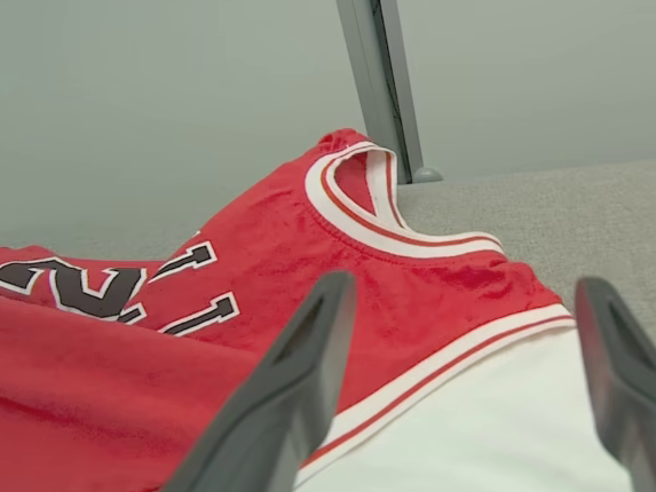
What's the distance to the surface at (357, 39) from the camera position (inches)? 25.8 inches
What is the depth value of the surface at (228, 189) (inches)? 31.7 inches
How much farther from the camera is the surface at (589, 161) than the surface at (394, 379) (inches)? 16.3 inches
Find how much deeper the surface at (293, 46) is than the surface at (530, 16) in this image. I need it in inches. 3.7 inches
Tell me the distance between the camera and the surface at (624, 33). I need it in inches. 22.0 inches
